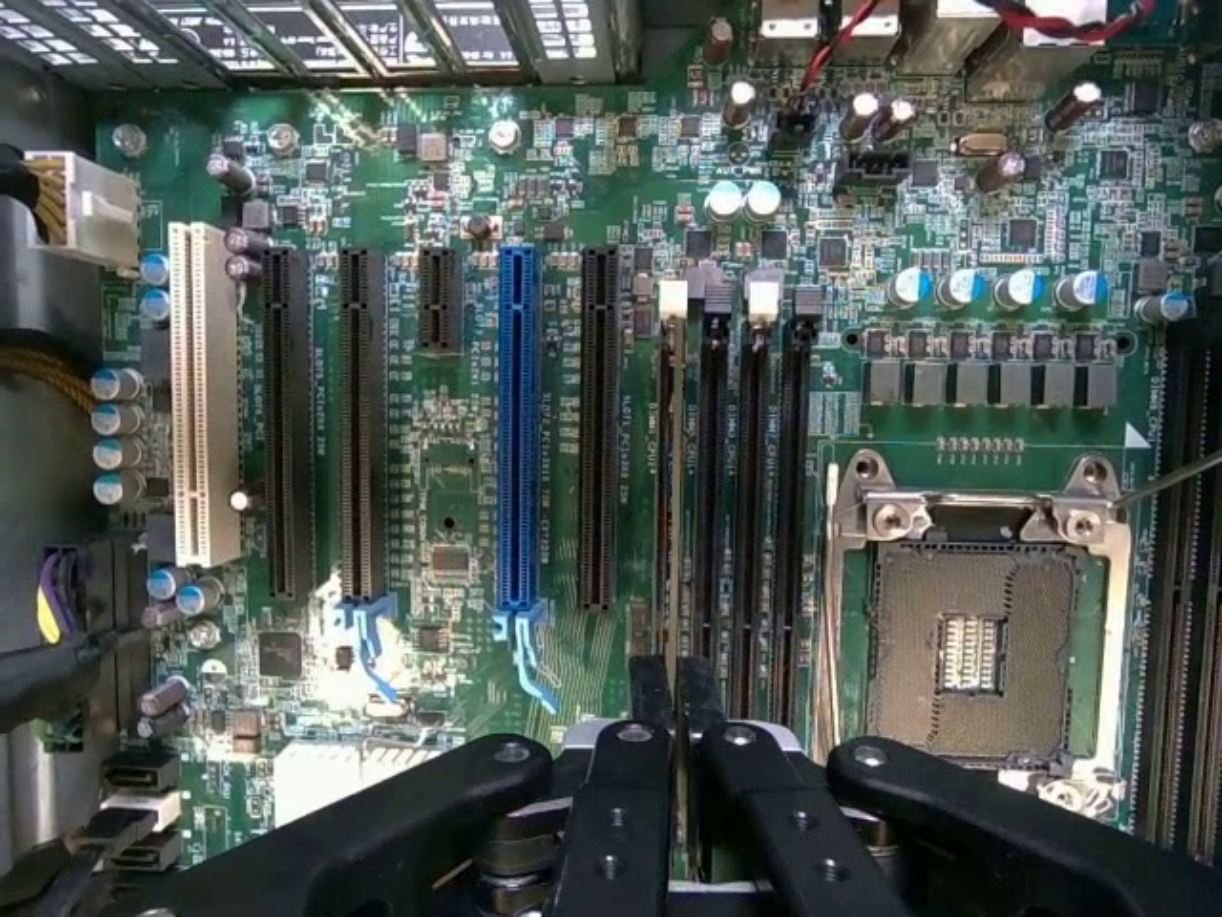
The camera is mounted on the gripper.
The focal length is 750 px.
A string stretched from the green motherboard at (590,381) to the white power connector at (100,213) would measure 126 millimetres.
